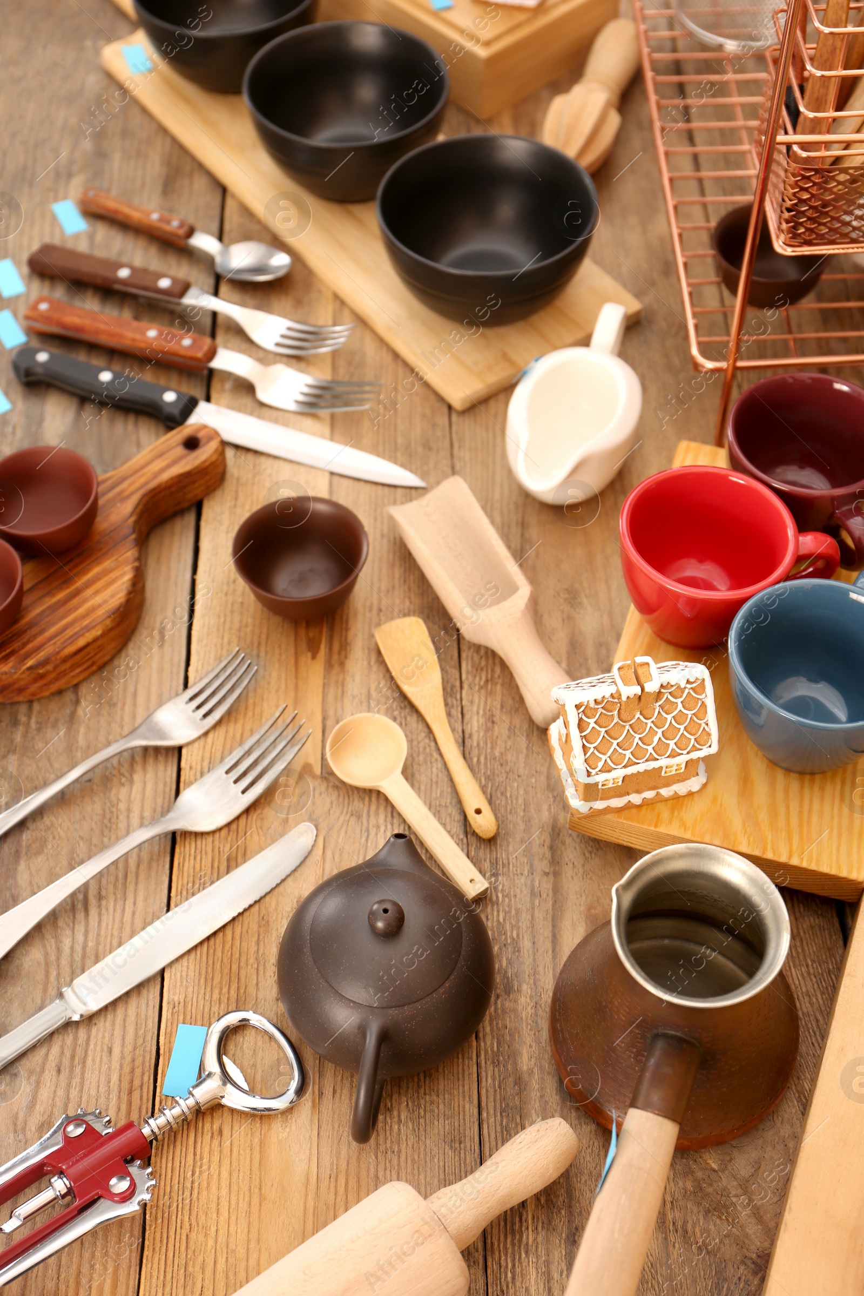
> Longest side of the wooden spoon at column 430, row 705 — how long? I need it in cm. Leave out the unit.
10.9
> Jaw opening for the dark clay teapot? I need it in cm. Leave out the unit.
8.3
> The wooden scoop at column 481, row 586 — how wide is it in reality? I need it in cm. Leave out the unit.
3.9
